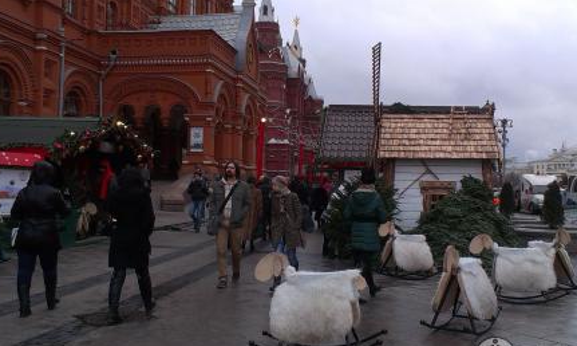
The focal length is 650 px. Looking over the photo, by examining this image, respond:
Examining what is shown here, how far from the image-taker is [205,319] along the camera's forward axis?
288 inches

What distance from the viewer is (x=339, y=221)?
40.9ft

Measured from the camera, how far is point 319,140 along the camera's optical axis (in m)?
19.6

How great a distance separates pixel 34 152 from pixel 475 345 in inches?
388

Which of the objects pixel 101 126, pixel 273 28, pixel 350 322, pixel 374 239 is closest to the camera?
pixel 350 322

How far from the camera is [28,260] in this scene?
7.33m

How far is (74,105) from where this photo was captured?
2679 centimetres

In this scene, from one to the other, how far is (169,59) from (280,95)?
36390 millimetres

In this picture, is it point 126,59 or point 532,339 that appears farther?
point 126,59

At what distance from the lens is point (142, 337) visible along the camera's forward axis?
21.2 ft

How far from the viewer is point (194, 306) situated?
319 inches

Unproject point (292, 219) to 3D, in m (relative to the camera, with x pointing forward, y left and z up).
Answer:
(10.35, -0.06, -0.73)

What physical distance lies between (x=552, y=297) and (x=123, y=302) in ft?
18.8

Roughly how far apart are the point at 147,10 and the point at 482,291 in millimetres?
29091

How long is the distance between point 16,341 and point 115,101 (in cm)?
2263

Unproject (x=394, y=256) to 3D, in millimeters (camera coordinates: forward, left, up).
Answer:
(10522, -1704, -1347)

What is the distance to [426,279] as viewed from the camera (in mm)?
10381

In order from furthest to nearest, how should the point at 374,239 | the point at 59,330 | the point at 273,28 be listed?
the point at 273,28 → the point at 374,239 → the point at 59,330

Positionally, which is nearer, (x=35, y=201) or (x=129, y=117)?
(x=35, y=201)

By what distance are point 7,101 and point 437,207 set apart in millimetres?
16273

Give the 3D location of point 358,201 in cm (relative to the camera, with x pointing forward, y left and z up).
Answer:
(852, -91, -38)

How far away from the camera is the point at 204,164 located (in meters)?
27.3
